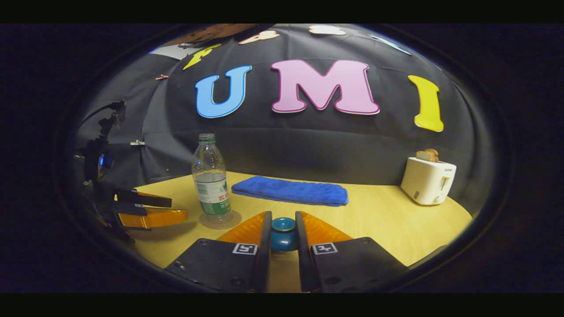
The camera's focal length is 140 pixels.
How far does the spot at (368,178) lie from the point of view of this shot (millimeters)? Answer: About 489 millimeters
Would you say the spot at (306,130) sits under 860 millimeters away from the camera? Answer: Yes
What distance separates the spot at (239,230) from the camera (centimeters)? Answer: About 9.8 centimeters
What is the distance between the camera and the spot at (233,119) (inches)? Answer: About 22.5 inches
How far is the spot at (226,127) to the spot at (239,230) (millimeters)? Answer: About 598 millimeters
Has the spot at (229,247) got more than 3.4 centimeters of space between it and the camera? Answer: Yes
